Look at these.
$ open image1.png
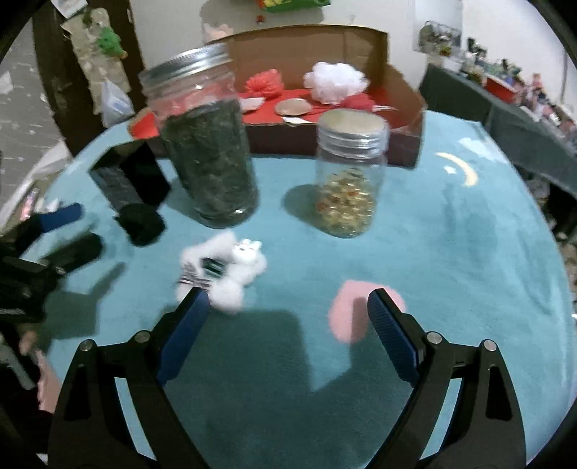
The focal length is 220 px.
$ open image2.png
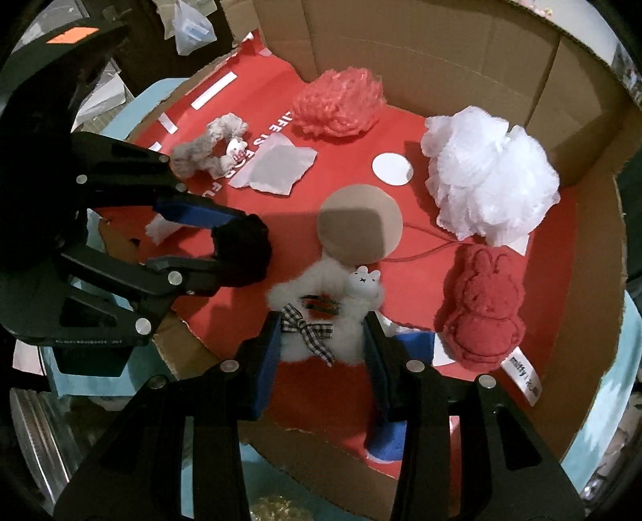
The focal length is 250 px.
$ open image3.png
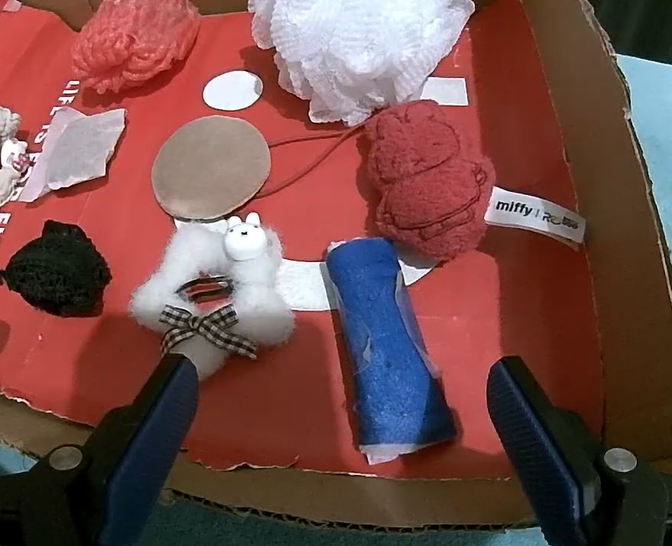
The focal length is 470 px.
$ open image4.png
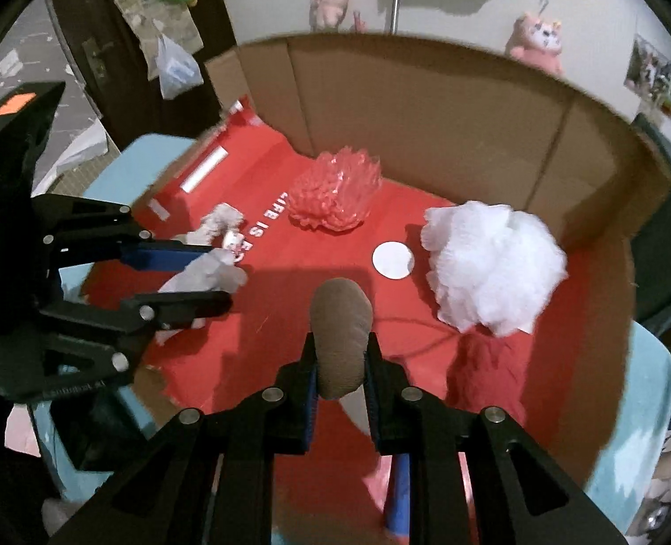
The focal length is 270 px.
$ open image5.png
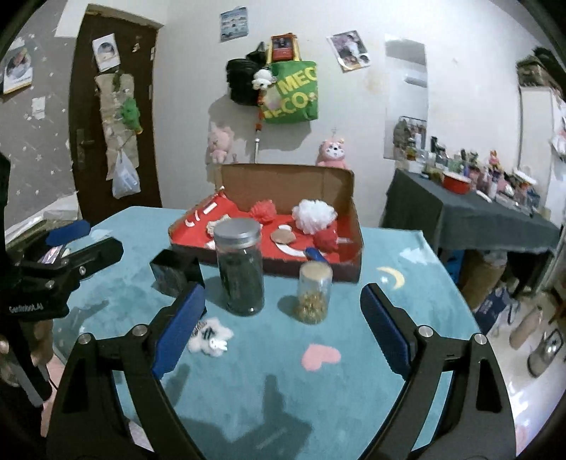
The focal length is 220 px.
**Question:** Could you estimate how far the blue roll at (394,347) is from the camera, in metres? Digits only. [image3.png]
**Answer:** 0.146

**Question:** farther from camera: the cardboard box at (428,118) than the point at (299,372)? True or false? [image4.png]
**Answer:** true

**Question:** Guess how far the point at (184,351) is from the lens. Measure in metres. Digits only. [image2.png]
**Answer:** 0.116

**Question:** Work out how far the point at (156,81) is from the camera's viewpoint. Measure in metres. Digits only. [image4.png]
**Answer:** 0.807

